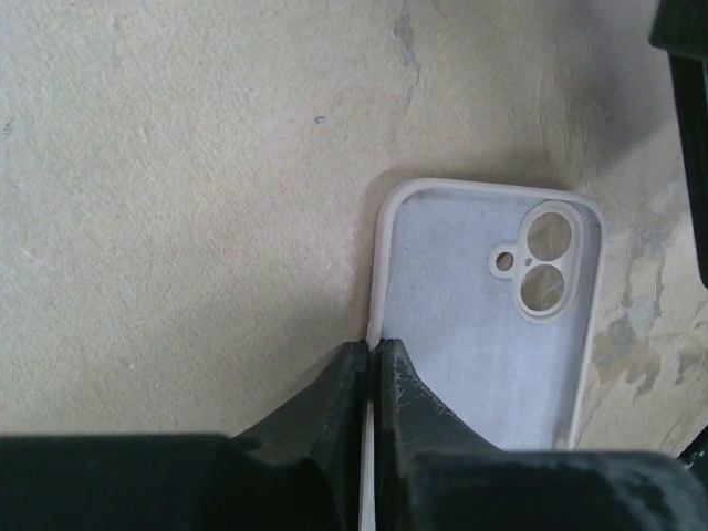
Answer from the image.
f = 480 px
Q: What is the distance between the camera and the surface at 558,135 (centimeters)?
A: 16.2
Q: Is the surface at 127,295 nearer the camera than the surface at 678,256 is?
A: yes
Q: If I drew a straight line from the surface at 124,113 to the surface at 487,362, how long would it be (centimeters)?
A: 13.6
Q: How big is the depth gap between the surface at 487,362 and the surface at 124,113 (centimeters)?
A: 5.0
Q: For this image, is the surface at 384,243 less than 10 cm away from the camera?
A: no
